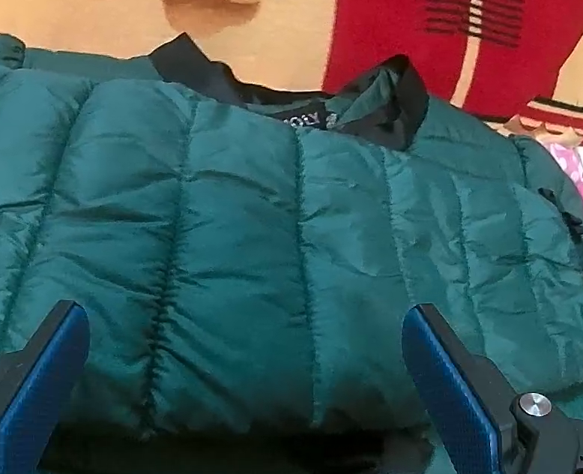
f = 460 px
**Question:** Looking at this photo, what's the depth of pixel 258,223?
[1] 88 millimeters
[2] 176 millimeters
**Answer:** 2

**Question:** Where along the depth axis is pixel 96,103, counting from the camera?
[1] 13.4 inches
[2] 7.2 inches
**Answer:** 2

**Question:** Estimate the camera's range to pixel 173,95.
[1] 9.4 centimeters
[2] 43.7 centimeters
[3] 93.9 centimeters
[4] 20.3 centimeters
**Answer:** 4

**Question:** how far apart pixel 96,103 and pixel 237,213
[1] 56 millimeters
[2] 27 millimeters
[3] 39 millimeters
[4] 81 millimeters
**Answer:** 4

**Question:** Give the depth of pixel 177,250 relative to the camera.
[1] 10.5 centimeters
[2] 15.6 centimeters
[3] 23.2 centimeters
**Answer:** 2

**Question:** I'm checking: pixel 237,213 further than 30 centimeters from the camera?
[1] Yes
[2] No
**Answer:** 2

